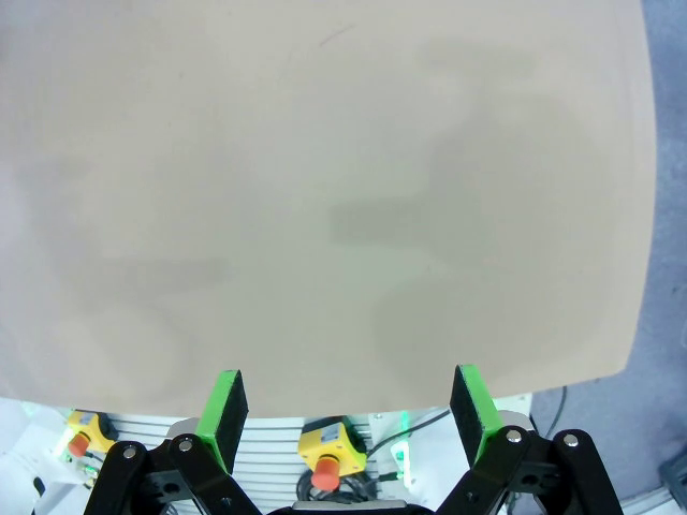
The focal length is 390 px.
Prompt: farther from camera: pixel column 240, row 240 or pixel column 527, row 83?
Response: Pixel column 240, row 240.

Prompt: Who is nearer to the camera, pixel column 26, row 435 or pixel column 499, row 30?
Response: Pixel column 499, row 30.

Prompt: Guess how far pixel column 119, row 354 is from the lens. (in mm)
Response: Approx. 371 millimetres.

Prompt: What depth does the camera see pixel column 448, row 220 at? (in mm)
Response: Approx. 286 millimetres.

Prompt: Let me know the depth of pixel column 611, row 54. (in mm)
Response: Approx. 219 millimetres.

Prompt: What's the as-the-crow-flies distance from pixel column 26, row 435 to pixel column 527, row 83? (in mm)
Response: Approx. 980 millimetres.

